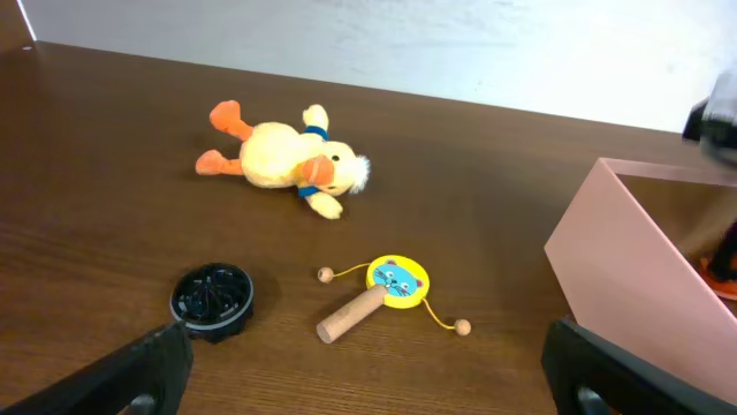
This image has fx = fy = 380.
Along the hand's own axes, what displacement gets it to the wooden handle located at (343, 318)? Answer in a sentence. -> The gripper should go 17 mm to the left, 105 mm down and 122 mm forward.
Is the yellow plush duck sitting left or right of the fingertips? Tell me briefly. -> Left, I think.
